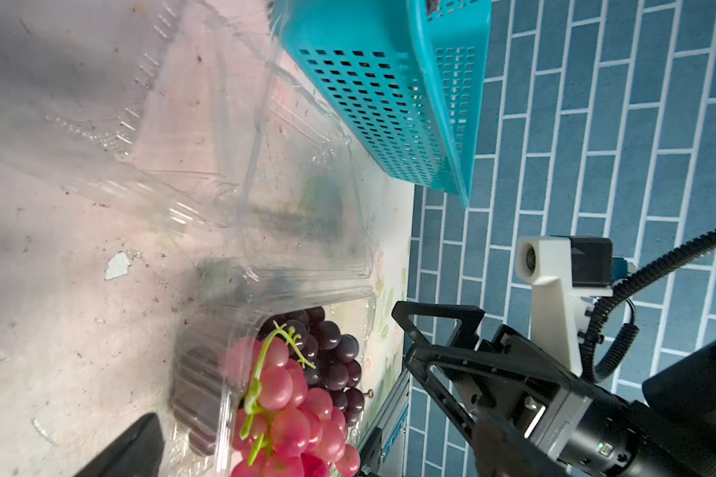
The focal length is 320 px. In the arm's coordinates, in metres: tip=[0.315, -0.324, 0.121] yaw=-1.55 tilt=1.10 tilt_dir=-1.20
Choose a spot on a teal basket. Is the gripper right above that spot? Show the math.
Teal basket: pixel (395, 64)
Spot straight below the gripper: (117, 336)
Gap right in the image ≈ 0.121 m
Gap up in the image ≈ 0.128 m
Image right, in the arm's axes = (cos(yaw), sin(yaw)) = (cos(-1.55), sin(-1.55)) = (0.021, -1.000)
Image up, in the arm's axes = (-sin(yaw), cos(yaw)) = (1.000, 0.021)
Move = gap right · image right + gap up · image up = 0.121 · (0.021, -1.000) + 0.128 · (1.000, 0.021) = (0.131, -0.118) m
New position = tip + move = (0.315, -0.324) + (0.131, -0.118) = (0.446, -0.442) m
Distance to move = √(0.131² + (-0.118)²) = 0.176 m
Lined up (within 0.02 m)? 0.176 ≥ 0.02, so no
